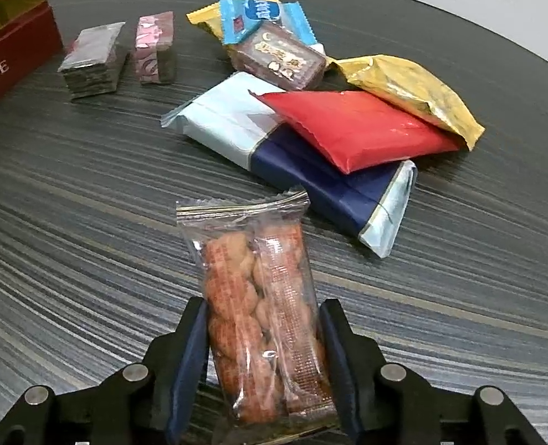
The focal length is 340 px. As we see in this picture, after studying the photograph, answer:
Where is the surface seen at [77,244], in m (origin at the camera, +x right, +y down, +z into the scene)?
(-0.091, 0.011, 0.141)

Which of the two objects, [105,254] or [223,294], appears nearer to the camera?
[223,294]

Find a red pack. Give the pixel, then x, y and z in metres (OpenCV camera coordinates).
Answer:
(353, 127), at (0.033, -0.039, 0.136)

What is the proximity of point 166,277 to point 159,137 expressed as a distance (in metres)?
0.083

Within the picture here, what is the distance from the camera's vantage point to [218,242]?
0.122m

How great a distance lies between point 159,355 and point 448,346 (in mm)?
118

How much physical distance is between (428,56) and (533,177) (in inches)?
5.43

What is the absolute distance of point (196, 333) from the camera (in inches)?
3.68

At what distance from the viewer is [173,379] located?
0.072 m

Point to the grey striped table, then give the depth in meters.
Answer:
(16,288), 0.126 meters

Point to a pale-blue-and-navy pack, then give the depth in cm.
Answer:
(321, 176), 14.6 cm

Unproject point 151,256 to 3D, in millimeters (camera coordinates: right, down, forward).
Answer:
(-53, 15, 141)

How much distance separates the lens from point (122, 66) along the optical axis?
0.208 m

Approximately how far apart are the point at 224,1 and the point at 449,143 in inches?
6.58

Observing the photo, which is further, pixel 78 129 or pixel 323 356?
pixel 78 129

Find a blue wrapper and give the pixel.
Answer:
(265, 13)

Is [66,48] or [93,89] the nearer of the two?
[93,89]

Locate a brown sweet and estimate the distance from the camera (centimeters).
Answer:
(281, 58), 17.4 centimeters

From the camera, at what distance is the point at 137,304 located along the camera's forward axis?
0.130 metres

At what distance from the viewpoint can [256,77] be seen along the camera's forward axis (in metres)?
0.179

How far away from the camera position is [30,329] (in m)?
0.117

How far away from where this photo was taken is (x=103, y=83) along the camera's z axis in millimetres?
188

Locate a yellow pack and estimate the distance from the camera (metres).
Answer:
[425,94], 0.162 metres
